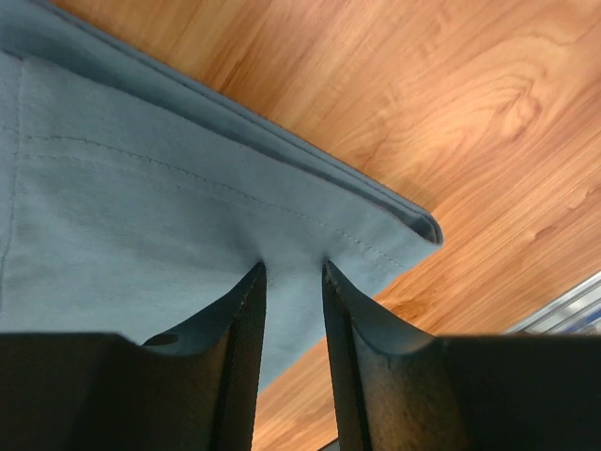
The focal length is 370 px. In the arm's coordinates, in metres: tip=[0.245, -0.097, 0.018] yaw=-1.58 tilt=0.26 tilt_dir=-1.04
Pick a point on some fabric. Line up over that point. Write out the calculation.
Fabric: at (146, 188)
Spot straight below the gripper: (292, 268)
Offset right in the image: about -0.045 m
Offset up in the image: about 0.050 m
Image right, in the arm's axes = (cos(yaw), sin(yaw)) = (cos(-1.58), sin(-1.58)) = (-0.009, -1.000)
Image up, in the arm's axes = (-sin(yaw), cos(yaw)) = (1.000, -0.009)
Move = offset right * image right + offset up * image up = -0.045 * (-0.009, -1.000) + 0.050 * (1.000, -0.009) = (0.050, 0.045) m
New position = tip + move = (0.245, -0.097) + (0.050, 0.045) = (0.295, -0.052) m
Length of the move = sqrt(0.050^2 + 0.045^2) = 0.067 m
Already lined up (within 0.02 m)? 0.067 >= 0.02, so no
